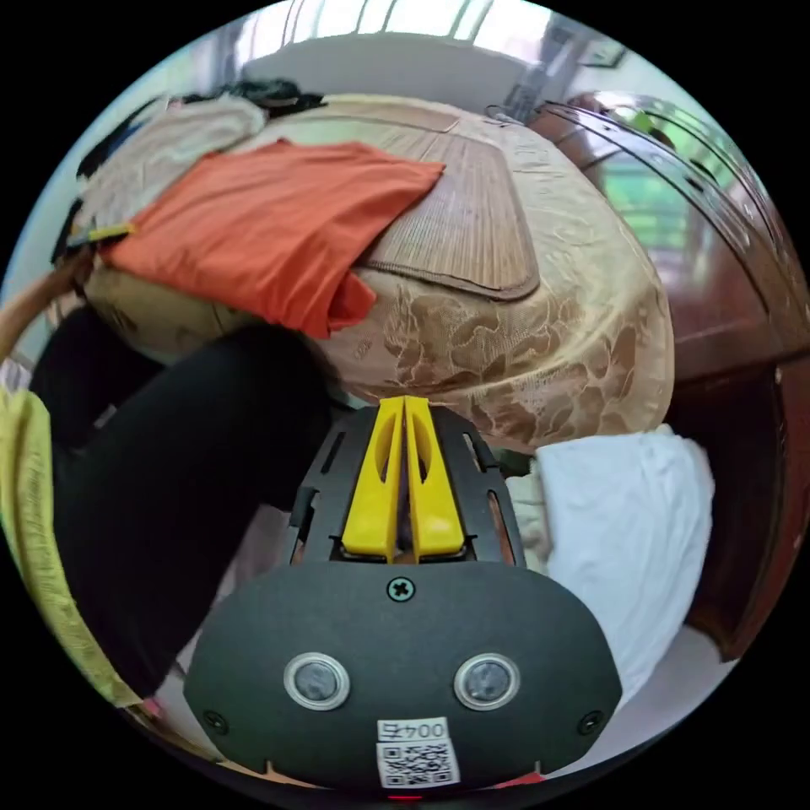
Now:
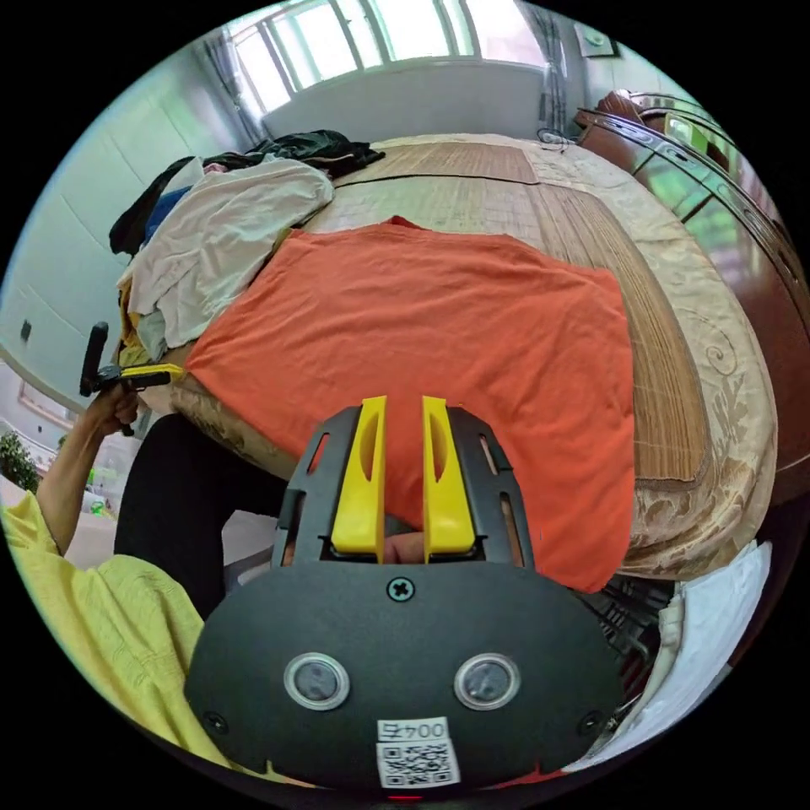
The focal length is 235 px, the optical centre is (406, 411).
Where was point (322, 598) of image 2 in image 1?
on the gripper
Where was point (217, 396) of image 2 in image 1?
[113, 261]
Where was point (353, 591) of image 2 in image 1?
on the gripper
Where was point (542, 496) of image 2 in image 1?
[268, 258]
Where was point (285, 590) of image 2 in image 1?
on the gripper
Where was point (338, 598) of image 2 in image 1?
on the gripper
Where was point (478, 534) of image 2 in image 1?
on the gripper
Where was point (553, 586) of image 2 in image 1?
on the gripper
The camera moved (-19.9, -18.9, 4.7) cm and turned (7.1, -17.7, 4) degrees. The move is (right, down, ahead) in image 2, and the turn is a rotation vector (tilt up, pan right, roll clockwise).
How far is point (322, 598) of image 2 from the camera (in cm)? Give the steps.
Match in image 1: it moves with the camera, so can't triangulate
Depth by eye ≈ 4.2 cm
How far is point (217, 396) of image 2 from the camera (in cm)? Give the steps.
Match in image 1: (113, 261)
Lens distortion: too large to triangulate
Depth by eye ≈ 29.4 cm
